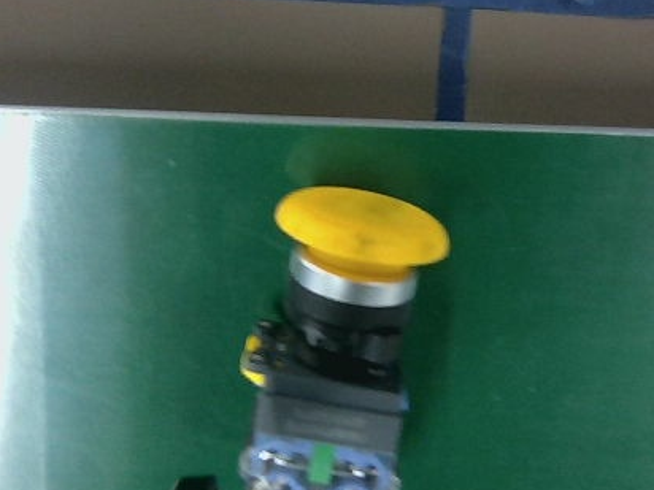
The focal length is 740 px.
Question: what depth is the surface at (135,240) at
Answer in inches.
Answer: Its depth is about 7.6in.

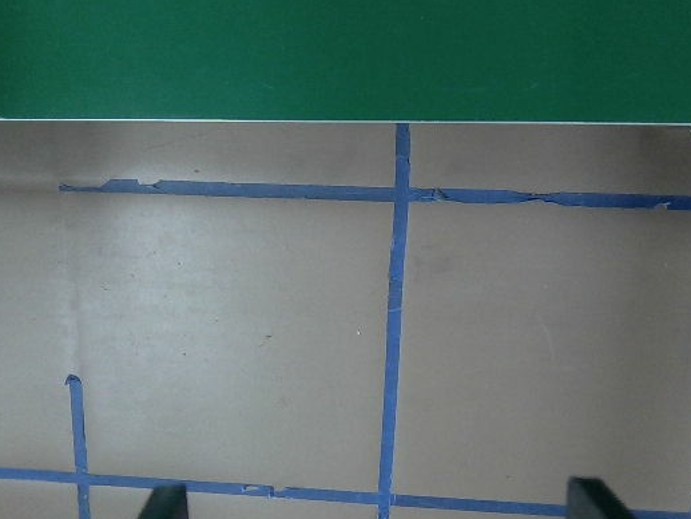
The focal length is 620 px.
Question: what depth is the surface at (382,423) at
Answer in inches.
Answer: Its depth is about 18.8in.

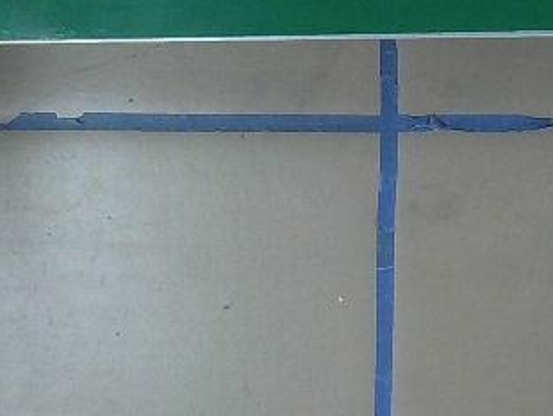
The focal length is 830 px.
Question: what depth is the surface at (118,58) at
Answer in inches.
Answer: Its depth is about 18.6in.

